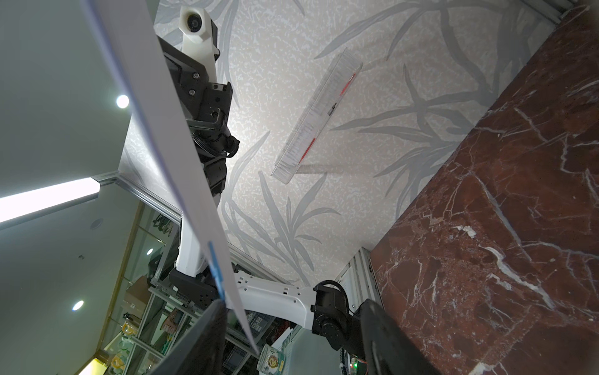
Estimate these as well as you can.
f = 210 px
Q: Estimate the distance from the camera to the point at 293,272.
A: 32.9 in
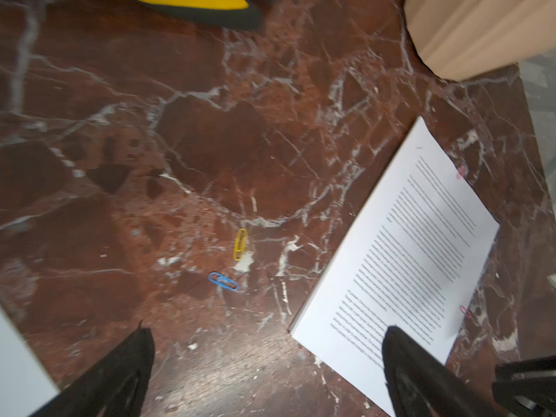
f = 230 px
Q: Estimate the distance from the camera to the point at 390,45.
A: 12.3 in
